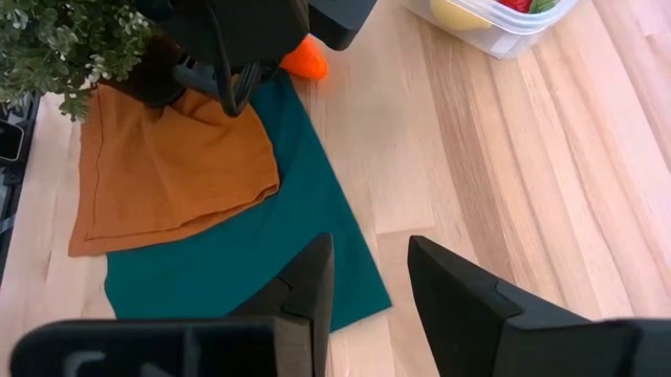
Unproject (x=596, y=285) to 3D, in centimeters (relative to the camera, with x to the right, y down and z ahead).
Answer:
(17.5, 6.2, 22.5)

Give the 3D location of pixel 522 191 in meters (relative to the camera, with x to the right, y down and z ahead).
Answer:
(0.142, -0.001, 0.253)

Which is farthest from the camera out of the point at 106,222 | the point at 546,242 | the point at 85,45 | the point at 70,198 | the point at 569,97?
the point at 70,198

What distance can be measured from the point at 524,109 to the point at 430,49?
0.098 metres

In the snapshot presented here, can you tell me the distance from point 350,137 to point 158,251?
20.0 centimetres

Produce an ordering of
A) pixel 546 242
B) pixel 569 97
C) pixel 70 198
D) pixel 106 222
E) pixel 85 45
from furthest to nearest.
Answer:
pixel 70 198 → pixel 106 222 → pixel 569 97 → pixel 546 242 → pixel 85 45

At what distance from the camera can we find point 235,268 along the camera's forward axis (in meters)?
0.282

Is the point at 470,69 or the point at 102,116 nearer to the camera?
the point at 470,69

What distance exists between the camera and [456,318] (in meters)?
0.076

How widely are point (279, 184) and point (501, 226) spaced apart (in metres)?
0.179

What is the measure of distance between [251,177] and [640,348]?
11.06 inches

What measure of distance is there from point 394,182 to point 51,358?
25.5 cm

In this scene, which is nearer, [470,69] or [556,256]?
[556,256]

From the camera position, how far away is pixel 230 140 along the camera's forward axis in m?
0.317

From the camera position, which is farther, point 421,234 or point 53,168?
point 53,168

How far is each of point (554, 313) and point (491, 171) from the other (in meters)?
0.221

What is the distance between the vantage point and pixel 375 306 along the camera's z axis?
0.249m

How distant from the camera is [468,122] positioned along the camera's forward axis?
279mm

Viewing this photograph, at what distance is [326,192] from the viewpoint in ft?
0.935

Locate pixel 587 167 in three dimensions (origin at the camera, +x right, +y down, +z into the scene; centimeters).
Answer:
(18.7, -1.8, 24.8)

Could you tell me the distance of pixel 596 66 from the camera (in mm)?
269

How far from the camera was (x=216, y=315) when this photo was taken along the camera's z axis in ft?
0.897

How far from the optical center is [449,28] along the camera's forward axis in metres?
0.298
